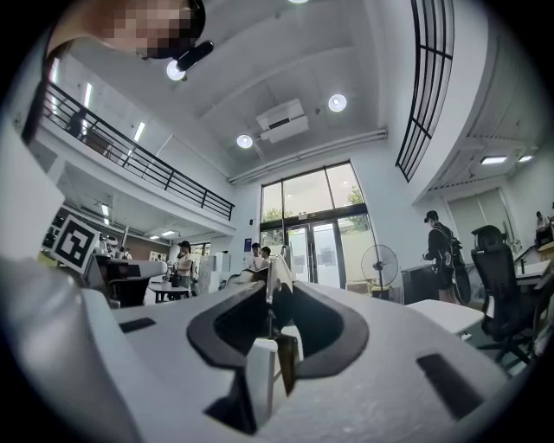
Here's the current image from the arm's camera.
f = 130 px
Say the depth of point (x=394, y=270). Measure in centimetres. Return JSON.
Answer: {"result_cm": 210.8}
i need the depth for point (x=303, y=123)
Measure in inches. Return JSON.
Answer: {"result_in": 142.7}
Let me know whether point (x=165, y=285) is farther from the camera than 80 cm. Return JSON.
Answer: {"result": true}
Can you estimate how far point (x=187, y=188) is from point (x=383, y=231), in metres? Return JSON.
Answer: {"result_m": 5.945}
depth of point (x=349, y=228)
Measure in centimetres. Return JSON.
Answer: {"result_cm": 348.1}
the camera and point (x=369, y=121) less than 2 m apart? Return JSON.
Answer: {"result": false}
